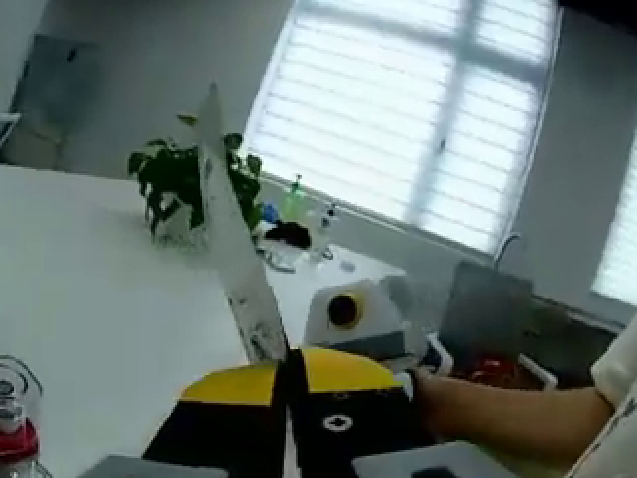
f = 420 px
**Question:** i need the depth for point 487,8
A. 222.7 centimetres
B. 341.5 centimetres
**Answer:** A

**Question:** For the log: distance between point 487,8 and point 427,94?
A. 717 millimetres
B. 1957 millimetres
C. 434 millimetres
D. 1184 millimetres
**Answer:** A

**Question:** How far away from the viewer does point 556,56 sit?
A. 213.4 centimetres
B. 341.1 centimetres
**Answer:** A

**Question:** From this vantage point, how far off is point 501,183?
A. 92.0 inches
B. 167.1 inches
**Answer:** A

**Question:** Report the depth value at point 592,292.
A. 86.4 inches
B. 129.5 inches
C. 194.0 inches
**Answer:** A

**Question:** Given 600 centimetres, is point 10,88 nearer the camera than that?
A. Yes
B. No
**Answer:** A

